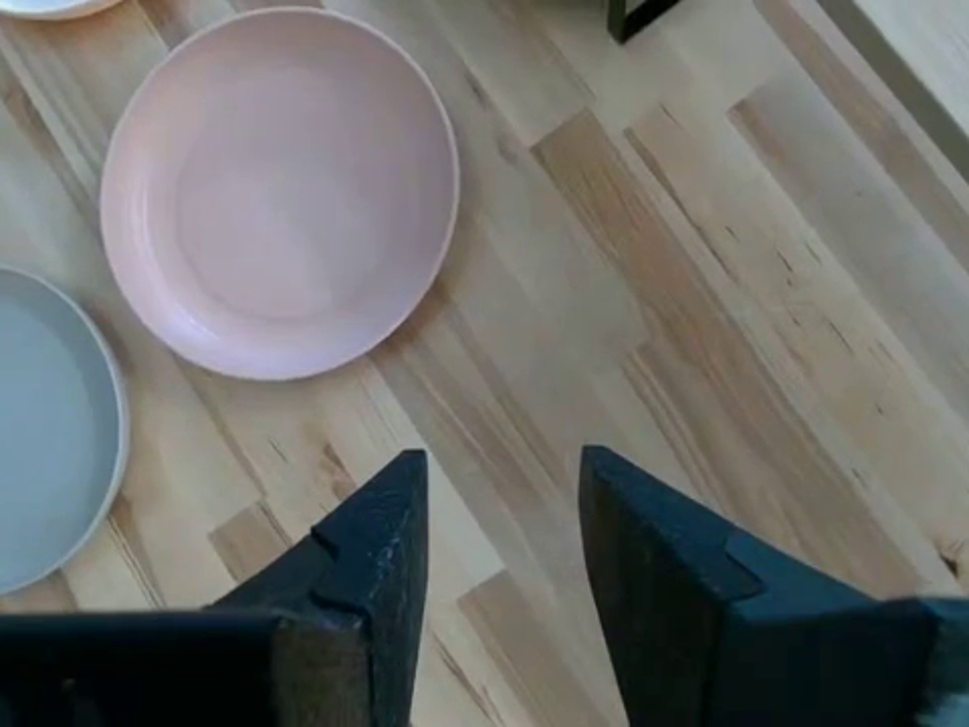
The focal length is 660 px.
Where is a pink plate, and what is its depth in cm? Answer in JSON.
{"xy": [281, 188], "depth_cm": 36.8}
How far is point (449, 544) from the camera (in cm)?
34.5
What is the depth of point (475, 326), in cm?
34.9
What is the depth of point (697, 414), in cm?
33.0
